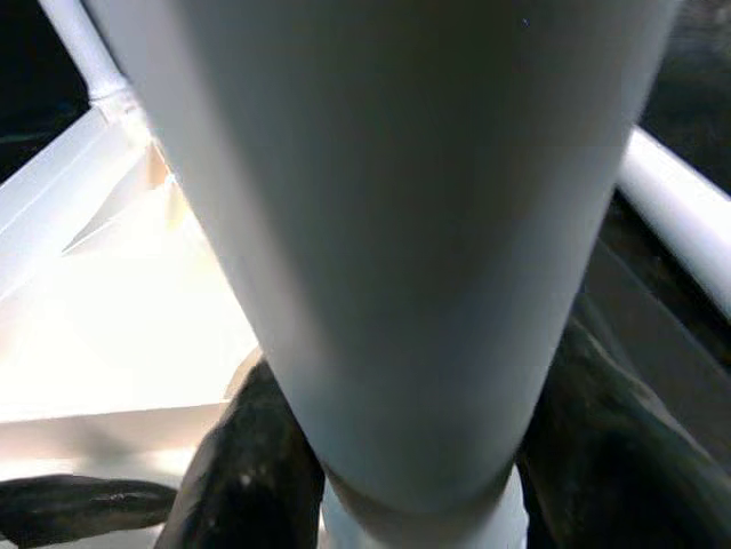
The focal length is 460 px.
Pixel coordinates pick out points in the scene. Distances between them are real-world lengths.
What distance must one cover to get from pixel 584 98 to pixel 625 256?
8.17 inches

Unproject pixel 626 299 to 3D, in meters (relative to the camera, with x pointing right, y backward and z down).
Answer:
(0.113, -0.200, 0.013)

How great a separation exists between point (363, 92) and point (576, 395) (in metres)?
0.048

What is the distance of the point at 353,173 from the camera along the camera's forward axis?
4.0 cm

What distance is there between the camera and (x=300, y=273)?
0.049 meters

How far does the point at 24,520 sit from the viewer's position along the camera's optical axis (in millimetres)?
148

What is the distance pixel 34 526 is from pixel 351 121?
179mm

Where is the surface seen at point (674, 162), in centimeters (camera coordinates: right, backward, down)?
(15.8, -23.7, -5.4)

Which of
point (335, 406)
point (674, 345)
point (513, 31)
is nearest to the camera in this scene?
point (513, 31)

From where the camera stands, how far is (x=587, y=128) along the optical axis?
4.1 cm

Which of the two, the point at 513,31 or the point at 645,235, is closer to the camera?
the point at 513,31

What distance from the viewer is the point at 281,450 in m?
0.059

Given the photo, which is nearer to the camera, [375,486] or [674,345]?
[375,486]

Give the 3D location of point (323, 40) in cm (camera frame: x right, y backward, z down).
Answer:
(-0.3, -3.5, -1.7)

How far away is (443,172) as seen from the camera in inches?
1.58

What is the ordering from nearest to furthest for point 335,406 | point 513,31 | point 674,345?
point 513,31 → point 335,406 → point 674,345

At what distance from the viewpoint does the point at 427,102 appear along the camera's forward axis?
1.45 inches

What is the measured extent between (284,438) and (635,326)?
17.7 cm

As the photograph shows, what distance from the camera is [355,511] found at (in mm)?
70

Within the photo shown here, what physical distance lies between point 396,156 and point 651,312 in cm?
19.4

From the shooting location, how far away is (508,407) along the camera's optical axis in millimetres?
57

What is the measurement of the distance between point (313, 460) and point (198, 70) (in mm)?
51

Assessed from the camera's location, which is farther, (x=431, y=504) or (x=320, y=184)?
(x=431, y=504)
